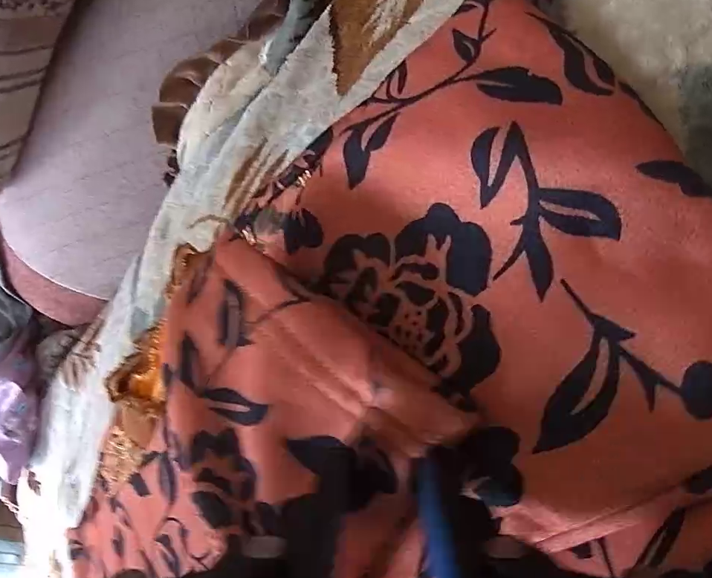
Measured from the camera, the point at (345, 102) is twenty-two centimetres away.
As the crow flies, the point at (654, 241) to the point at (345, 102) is eighteen centimetres.
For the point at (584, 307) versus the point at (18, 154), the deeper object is the point at (18, 154).
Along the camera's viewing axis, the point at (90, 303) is forty-eight centimetres out.
